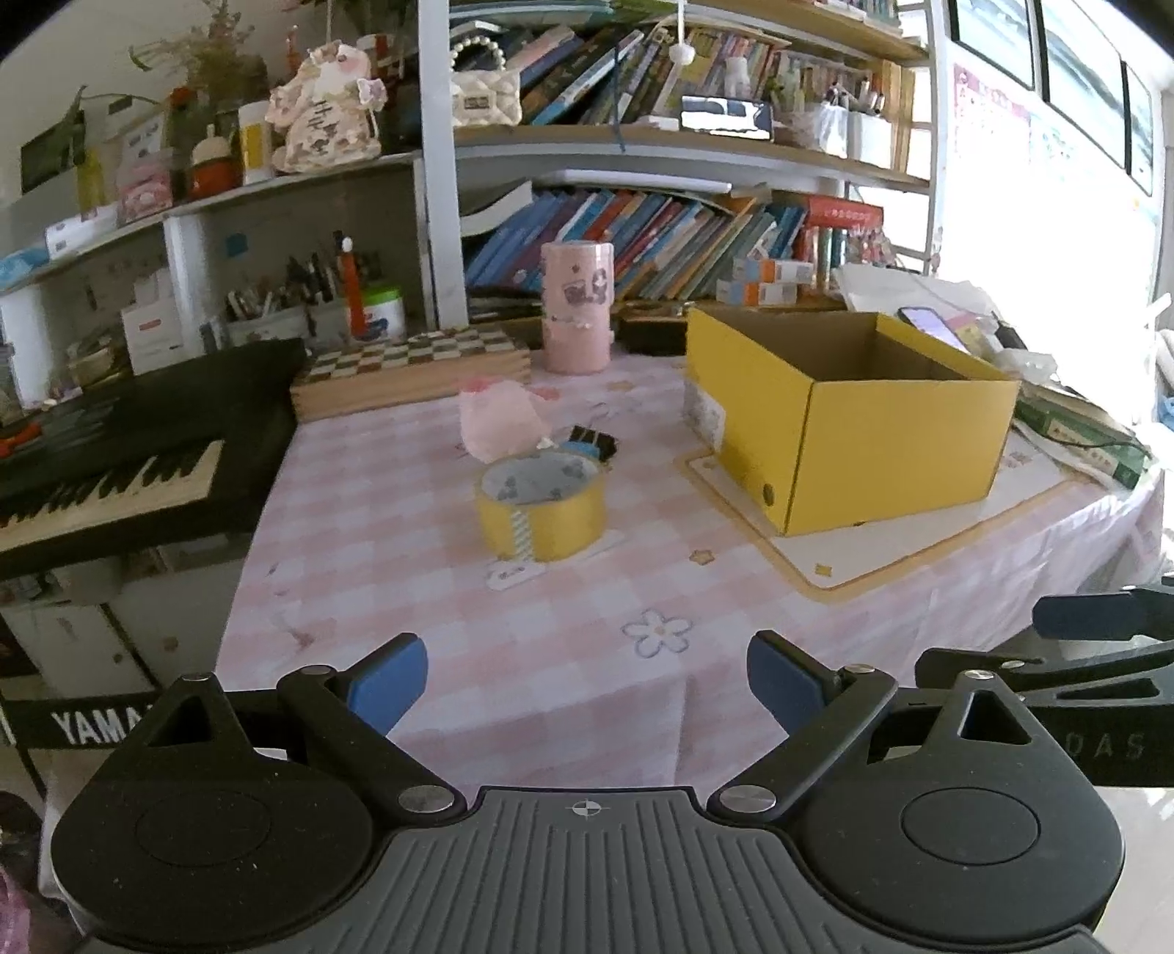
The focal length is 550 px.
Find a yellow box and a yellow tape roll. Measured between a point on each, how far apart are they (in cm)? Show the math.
Yellow box: pixel (841, 419), depth: about 33.4 cm
Yellow tape roll: pixel (548, 508), depth: about 34.5 cm
Offset in the image plane: about 20.1 cm
Depth offset = 34.5 - 33.4 = 1.1 cm
Total distance = sqrt(offset in the image plane^2 + depth offset^2) = sqrt(20.1^2 + 1.1^2) = 20.1 cm
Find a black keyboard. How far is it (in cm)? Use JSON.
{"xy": [169, 455], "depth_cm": 48.7}
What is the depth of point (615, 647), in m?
0.30
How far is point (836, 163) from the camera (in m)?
0.74
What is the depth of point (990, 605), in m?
0.39
